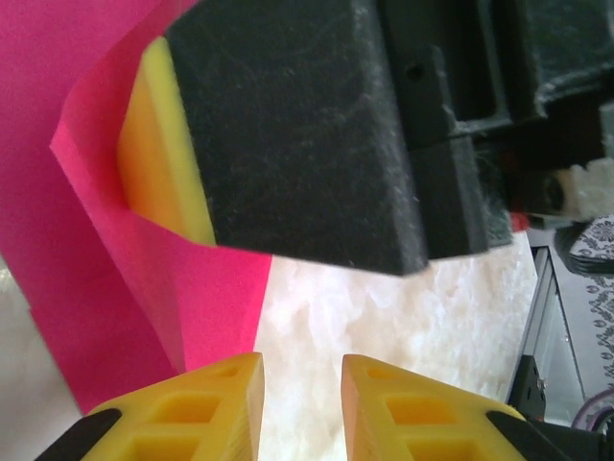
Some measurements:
- Which way is the pink sheet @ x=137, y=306 from the fingertips, left or right, and how far, in centimetres? Use signs: + is right.
= -5.1
- Tool tip moves 1 cm along its heading. Still short of the pink sheet afterwards? True or false?
= true
- In the tool frame, what's the up-or-down component of the offset to the pink sheet from the tool axis, in centimetres? Positive means down.
= -0.1
